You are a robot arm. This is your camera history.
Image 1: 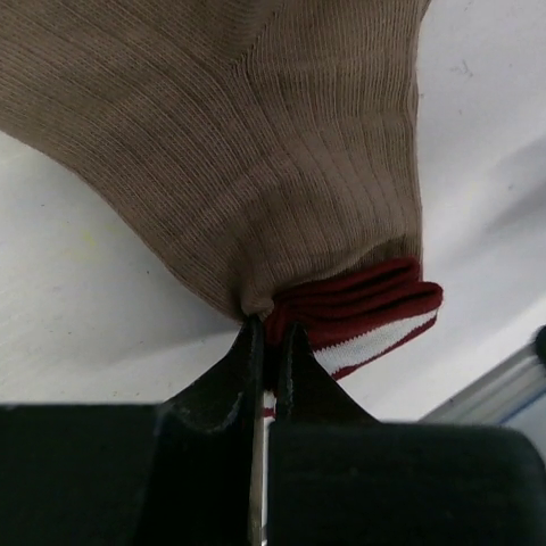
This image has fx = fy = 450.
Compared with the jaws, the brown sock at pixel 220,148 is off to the left.
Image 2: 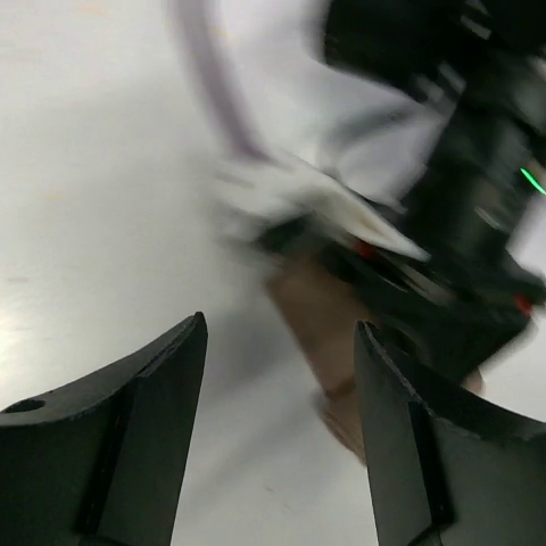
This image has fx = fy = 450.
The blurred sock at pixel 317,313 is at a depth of 26.5 cm.
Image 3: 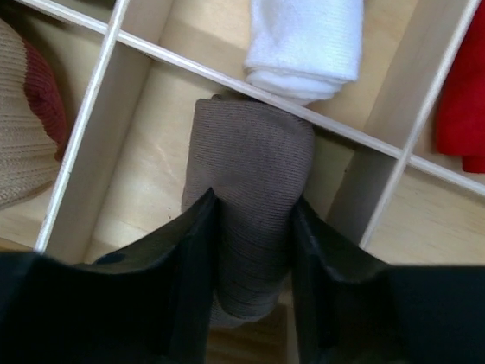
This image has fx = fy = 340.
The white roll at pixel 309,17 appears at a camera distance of 11.5 cm.
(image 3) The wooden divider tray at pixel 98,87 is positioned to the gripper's left.
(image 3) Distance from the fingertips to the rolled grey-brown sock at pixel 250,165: 3.1 cm.
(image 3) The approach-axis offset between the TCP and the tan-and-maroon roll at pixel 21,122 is 0.6 cm.
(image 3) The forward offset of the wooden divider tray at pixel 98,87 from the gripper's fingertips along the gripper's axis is 0.8 cm.
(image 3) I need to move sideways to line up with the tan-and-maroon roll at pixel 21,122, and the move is 8.5 cm to the left.
